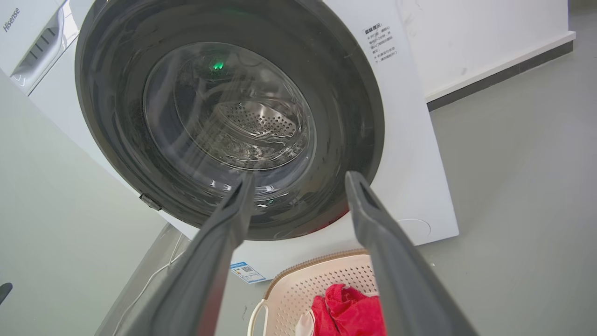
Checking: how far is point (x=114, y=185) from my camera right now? About 117.0 centimeters.
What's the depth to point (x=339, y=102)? About 31.4 centimeters.
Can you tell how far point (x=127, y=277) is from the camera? About 113.6 centimeters.
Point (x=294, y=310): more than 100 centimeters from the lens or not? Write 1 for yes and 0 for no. 0
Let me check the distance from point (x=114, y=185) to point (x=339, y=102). About 133.1 centimeters.
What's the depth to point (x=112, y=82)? About 34.5 centimeters.
